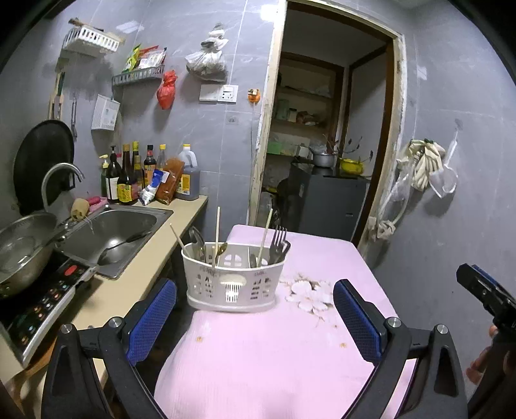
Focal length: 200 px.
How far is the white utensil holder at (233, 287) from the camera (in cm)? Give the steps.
Physical size ≈ 17.3 cm
Opposite edges: (185, 275), (278, 280)
Size in pixels = √((278 - 185)² + (280 - 275)²) = 93 px
Depth = focal length × physical size / size in pixels = 200 × 17.3 / 93 = 37.2 cm
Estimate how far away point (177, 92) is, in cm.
72.9
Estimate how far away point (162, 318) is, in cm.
8.6
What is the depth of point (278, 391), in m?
0.22
